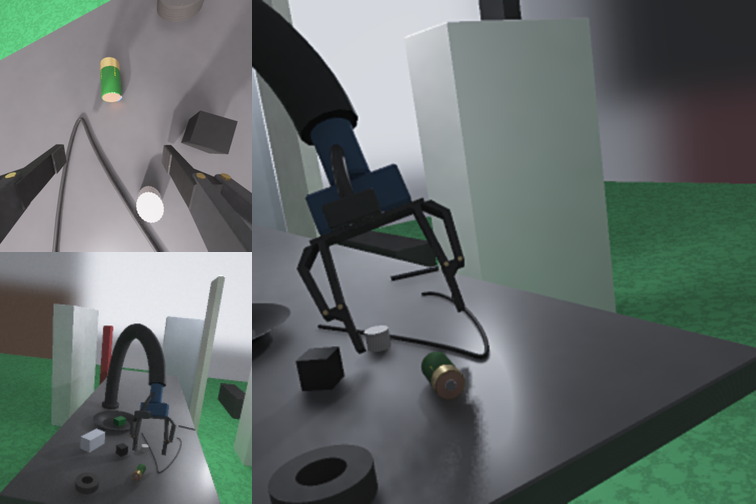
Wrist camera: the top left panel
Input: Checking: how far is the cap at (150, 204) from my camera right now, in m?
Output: Around 0.10m.
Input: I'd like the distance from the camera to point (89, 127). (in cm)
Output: The camera is 16cm from point (89, 127).
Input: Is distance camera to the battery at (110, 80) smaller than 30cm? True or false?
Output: True.
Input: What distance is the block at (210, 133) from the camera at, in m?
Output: Roughly 0.10m from the viewpoint.
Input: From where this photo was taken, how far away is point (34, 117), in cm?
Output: Close to 18cm.
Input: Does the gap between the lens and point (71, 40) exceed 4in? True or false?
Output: True.
